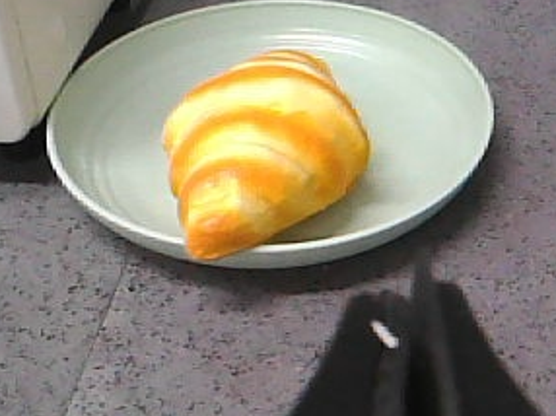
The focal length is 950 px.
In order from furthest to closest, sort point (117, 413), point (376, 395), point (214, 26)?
point (214, 26) > point (117, 413) > point (376, 395)

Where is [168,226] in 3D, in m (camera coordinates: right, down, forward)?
(-0.044, 0.007, 0.402)

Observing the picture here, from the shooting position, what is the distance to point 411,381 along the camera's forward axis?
0.097 m

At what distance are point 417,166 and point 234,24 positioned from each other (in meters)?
0.140

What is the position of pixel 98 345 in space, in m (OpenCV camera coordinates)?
(-0.064, 0.049, 0.366)

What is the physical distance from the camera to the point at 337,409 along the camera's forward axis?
0.288 feet

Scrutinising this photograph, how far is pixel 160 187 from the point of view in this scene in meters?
0.425

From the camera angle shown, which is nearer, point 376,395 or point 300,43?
point 376,395

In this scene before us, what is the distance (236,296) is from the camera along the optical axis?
0.380 meters

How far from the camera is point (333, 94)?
378mm

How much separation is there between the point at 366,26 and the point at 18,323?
0.229 meters

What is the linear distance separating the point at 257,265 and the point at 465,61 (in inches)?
6.16

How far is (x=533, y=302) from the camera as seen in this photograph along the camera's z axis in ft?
1.201

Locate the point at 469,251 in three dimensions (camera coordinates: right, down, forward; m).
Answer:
(0.078, 0.018, 0.390)

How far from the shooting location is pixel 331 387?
91 millimetres

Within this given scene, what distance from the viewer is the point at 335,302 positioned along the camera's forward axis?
374mm

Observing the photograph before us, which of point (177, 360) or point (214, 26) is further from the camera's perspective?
point (214, 26)

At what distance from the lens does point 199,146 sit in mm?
363

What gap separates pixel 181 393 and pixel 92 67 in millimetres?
181

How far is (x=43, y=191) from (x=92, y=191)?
0.036 metres

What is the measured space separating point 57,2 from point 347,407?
37.3cm

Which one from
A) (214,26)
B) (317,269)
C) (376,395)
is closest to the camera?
(376,395)

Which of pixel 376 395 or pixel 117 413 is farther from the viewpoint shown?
pixel 117 413
